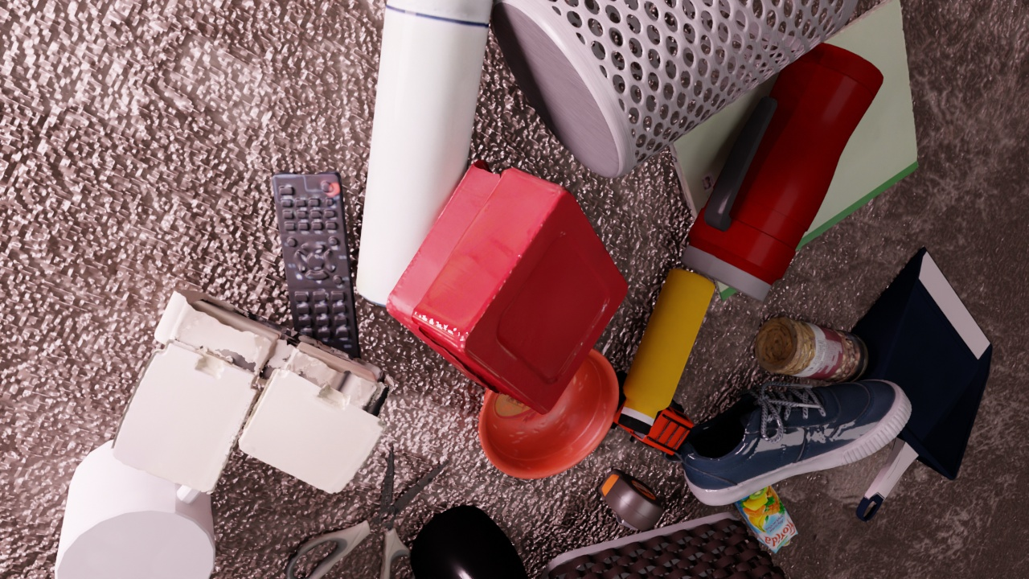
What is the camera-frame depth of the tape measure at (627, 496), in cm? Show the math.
Edges: (602, 483), (658, 521)
True span across the line of sight ≈ 6.6 cm
Span in pixels = √((658 − 602)² + (521 − 483)²) = 68 px
Focal length ≈ 740 px
Distance = focal length × true span ÷ span in pixels = 740 × 6.6 ÷ 68 = 71.8 cm
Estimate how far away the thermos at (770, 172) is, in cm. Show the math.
Edges: (840, 48), (719, 283)
True span across the line of sight ≈ 21.5 cm
Span in pixels = √((840 − 719)² + (283 − 48)²) = 264 px
Distance = focal length × true span ÷ span in pixels = 740 × 21.5 ÷ 264 = 60.3 cm
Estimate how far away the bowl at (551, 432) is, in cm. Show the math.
Edges: (480, 446), (619, 391)
True span across the line of sight ≈ 12.9 cm
Span in pixels = √((619 − 480)² + (446 − 391)²) = 149 px
Distance = focal length × true span ÷ span in pixels = 740 × 12.9 ÷ 149 = 64.1 cm
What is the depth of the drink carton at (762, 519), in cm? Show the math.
Edges: (752, 493), (784, 546)
True span across the line of sight ≈ 6.8 cm
Span in pixels = √((784 − 752)² + (546 − 493)²) = 62 px
Distance = focal length × true span ÷ span in pixels = 740 × 6.8 ÷ 62 = 81.2 cm
